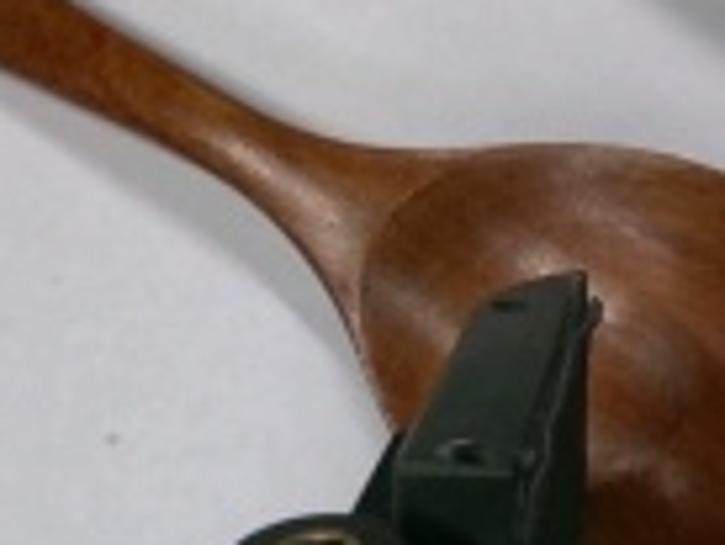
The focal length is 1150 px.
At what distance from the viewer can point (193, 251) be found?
5.44 inches

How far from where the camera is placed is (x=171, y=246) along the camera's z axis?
13.9cm

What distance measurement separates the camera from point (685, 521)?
0.09 m

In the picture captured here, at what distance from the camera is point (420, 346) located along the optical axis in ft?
0.33

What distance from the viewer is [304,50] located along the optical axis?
146 millimetres

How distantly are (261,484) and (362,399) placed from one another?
1.7 cm

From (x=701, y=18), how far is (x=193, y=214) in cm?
6.2

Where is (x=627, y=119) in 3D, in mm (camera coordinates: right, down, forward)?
(29, -17, 126)

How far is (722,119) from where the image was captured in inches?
4.80

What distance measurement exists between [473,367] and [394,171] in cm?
3.5

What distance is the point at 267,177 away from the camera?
131 millimetres

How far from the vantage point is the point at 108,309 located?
0.14m

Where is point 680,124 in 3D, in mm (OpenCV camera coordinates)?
(35, -16, 123)

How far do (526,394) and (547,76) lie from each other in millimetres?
65

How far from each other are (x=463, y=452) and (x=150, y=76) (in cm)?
9.0

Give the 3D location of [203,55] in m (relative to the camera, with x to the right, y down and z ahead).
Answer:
(-0.018, -0.027, 0.151)

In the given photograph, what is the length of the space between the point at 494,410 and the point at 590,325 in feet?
0.06

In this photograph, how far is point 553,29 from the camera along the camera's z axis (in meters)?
0.14
